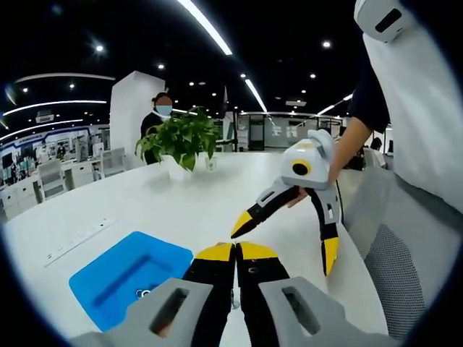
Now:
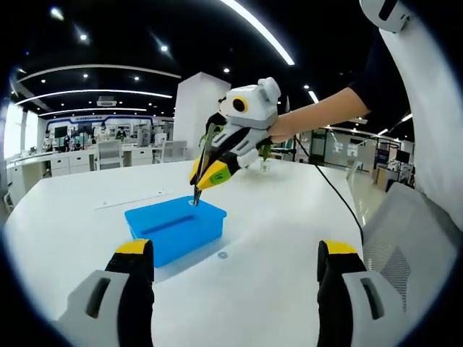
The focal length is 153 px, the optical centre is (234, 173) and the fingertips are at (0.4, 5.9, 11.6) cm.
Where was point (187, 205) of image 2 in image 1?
[139, 244]
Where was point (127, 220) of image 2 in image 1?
[73, 291]
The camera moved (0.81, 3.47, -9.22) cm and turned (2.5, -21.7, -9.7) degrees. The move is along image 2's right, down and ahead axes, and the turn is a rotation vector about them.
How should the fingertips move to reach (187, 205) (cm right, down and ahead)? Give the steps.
Same point in image 1: (139, 244)
Lens distortion: too large to triangulate
Estimated depth ≈ 33.9 cm
Right of the camera ≈ -10.9 cm
Down from the camera ≈ 7.4 cm
Offset = (right, down, depth) - fingertips = (-10.9, 7.4, 33.9) - (0.4, 5.9, 11.6) = (-11.3, 1.5, 22.3) cm
Would closing now pinch that exact spot? no
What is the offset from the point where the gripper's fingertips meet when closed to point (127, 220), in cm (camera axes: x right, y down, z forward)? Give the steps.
Same point in image 1: (73, 291)
Lens distortion: too large to triangulate
Estimated depth ≈ 20.4 cm
Right of the camera ≈ -18.2 cm
Down from the camera ≈ 7.9 cm
Offset = (right, down, depth) - fingertips = (-18.2, 7.9, 20.4) - (0.4, 5.9, 11.6) = (-18.6, 2.0, 8.8) cm
Would closing now pinch that exact spot? no
